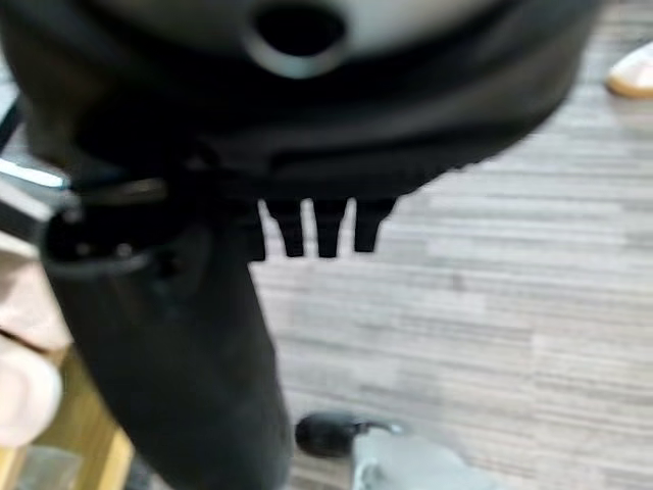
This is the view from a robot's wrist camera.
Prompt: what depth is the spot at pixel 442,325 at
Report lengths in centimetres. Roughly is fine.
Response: 55 cm

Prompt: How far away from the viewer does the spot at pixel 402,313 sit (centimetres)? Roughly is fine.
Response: 57 cm

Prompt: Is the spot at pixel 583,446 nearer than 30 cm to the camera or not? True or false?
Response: false

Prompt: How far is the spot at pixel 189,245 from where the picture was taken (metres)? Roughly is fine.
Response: 0.06 m

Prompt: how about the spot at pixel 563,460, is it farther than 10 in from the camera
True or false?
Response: true

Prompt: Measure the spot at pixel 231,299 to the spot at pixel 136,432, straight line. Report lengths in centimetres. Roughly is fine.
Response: 4 cm

